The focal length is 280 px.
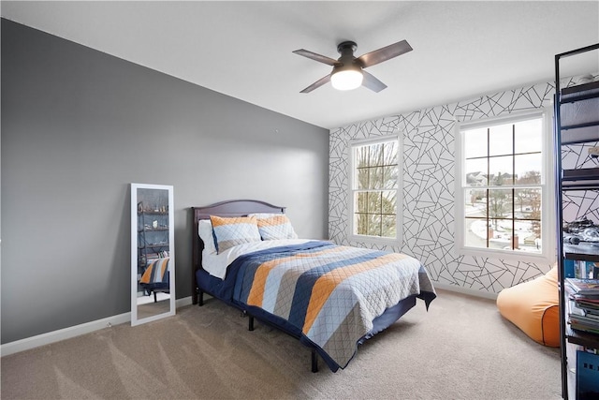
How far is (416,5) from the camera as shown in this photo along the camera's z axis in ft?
6.35

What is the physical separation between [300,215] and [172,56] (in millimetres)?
2859

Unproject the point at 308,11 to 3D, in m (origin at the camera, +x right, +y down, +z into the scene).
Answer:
(0.06, -1.36, 2.00)

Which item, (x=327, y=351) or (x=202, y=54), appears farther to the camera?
(x=202, y=54)

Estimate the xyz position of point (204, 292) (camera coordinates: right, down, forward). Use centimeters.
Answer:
(-111, 108, 322)

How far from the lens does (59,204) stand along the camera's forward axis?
2359mm

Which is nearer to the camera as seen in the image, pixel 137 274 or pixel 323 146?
pixel 137 274

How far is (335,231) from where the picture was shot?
199 inches

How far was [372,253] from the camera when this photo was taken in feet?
9.33

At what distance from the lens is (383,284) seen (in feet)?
7.16

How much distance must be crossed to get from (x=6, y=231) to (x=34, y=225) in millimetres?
162

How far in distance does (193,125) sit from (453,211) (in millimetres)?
3519

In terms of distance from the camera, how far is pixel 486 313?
2.94 m

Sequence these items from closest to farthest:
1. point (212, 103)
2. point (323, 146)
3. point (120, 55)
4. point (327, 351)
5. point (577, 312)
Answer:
point (577, 312)
point (327, 351)
point (120, 55)
point (212, 103)
point (323, 146)

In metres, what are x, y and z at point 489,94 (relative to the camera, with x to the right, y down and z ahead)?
(2.36, -1.31, 3.42)

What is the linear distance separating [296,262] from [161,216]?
157cm

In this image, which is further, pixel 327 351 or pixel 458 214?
pixel 458 214

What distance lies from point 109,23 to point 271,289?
2.47 metres

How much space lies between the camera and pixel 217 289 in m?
2.81

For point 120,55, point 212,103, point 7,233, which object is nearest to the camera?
point 7,233

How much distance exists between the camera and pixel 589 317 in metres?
1.24

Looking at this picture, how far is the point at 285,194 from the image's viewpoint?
4.39 meters

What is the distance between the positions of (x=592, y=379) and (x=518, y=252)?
223cm
